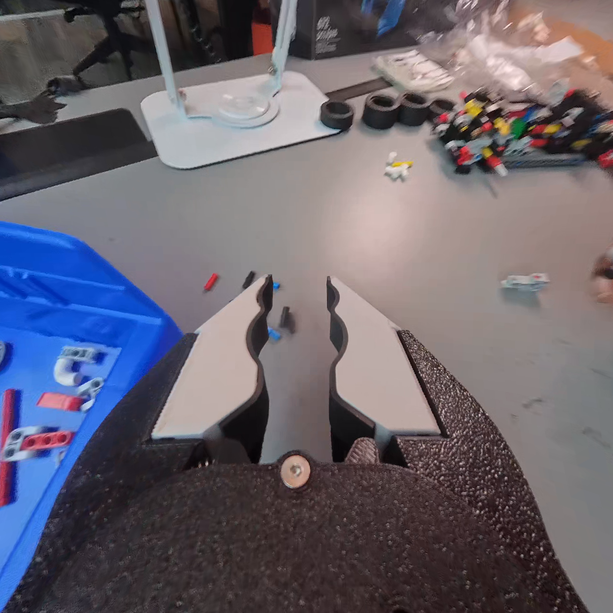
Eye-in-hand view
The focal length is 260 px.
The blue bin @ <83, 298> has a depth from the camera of 5.1 inches.
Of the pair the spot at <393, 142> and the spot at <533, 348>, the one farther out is the spot at <393, 142>.
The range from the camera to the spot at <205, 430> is 2.5 inches.
